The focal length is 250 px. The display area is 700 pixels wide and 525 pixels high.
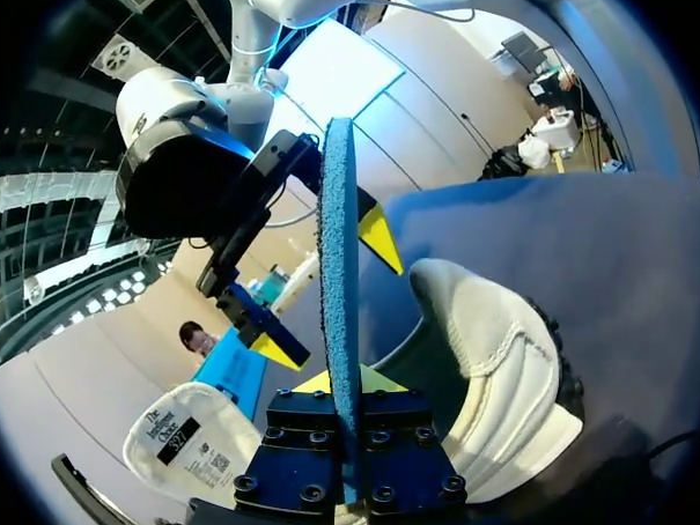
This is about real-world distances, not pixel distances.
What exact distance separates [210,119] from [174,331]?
2.535 metres

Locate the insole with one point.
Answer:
(338, 267)

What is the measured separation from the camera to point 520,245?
0.211 m

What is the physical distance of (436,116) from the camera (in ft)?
6.098

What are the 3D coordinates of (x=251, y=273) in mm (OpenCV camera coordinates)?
(-1001, 106, 2353)

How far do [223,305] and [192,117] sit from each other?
151 millimetres

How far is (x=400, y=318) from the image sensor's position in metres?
0.298

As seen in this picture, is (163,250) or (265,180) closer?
(265,180)

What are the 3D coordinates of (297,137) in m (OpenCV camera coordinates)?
(-0.031, -0.075, 0.129)

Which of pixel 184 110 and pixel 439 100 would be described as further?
pixel 439 100

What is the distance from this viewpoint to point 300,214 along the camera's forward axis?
2.144 meters

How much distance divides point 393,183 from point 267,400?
1977 mm

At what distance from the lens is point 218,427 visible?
0.331 ft

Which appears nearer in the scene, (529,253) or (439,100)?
(529,253)

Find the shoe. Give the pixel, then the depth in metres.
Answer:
[492, 360], 0.061 metres

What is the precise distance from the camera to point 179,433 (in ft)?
0.280

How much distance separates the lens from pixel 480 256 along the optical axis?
0.255 meters

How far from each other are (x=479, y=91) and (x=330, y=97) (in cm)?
157.6

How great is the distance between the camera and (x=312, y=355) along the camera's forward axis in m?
0.423
